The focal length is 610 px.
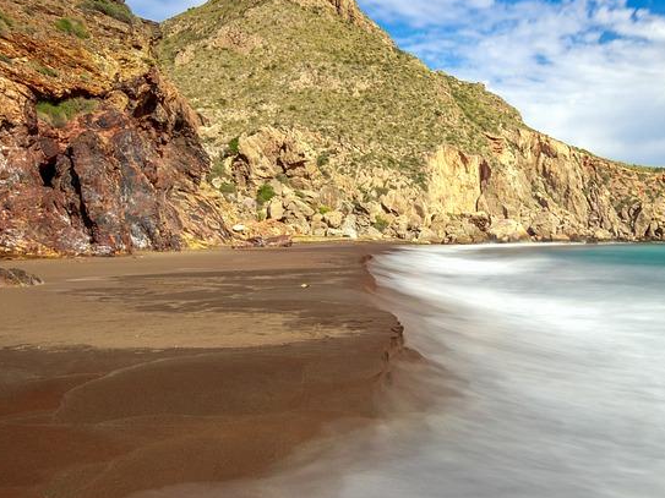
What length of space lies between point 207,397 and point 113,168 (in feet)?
70.0

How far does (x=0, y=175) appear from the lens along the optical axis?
69.0 feet

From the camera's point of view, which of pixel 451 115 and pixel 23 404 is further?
pixel 451 115

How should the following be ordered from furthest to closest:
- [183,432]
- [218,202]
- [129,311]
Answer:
[218,202] > [129,311] > [183,432]

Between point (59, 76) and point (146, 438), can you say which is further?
point (59, 76)

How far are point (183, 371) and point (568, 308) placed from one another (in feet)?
46.6

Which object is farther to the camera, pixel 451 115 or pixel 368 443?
pixel 451 115

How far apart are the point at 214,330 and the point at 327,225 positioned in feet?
134

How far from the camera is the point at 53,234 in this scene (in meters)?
22.1

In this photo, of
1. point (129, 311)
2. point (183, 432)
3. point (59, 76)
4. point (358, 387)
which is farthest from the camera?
point (59, 76)

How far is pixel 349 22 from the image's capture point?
73605mm

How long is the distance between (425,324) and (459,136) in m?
58.2

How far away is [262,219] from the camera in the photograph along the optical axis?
142ft

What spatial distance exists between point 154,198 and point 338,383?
73.4ft

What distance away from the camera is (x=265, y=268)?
1857 centimetres

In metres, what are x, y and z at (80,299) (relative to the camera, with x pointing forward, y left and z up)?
(10.51, 3.84, -0.86)

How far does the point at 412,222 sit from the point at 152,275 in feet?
146

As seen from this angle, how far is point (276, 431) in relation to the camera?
4.63 metres

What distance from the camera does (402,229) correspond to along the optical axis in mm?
57322

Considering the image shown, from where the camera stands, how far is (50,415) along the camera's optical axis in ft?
15.1

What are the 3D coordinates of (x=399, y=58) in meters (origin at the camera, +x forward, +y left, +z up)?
(72.89, -8.55, 21.85)

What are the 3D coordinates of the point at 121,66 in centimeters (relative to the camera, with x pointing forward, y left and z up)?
(2751, 810, 721)

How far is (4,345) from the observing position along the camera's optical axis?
666cm
